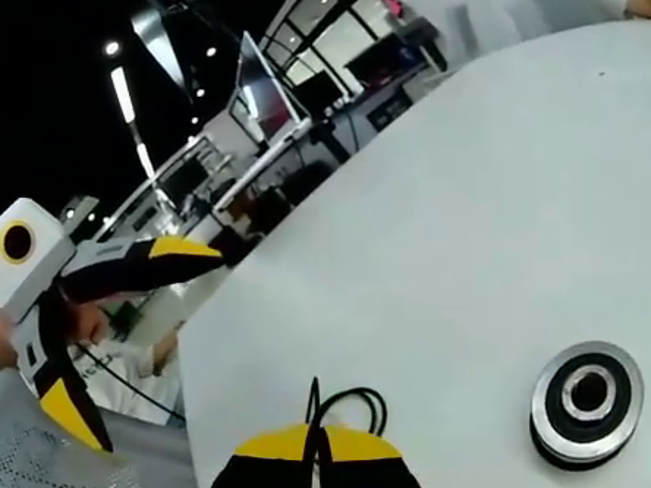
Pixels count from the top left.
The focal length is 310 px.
Looking at this photo, what's the depth of pixel (480, 84) in cm?
Answer: 51.6 cm
Looking at this photo, what's the depth of pixel (379, 154) in cm?
Answer: 52.3 cm
Looking at this photo, what's the depth of pixel (343, 453) in cm?
Answer: 7.4 cm
Looking at this photo, what's the depth of pixel (280, 119) in cm?
Answer: 65.0 cm
